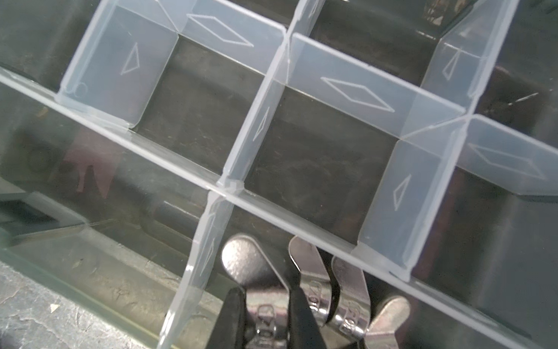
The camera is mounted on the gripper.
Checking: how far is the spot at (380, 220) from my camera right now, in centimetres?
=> 13.0 centimetres
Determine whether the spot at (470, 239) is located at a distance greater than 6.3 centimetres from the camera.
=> Yes
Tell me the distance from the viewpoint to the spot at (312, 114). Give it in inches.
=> 5.9 inches
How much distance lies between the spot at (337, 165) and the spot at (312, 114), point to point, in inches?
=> 1.3 inches
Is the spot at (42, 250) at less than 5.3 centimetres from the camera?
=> No
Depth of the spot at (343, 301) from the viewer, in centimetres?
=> 13.1 centimetres
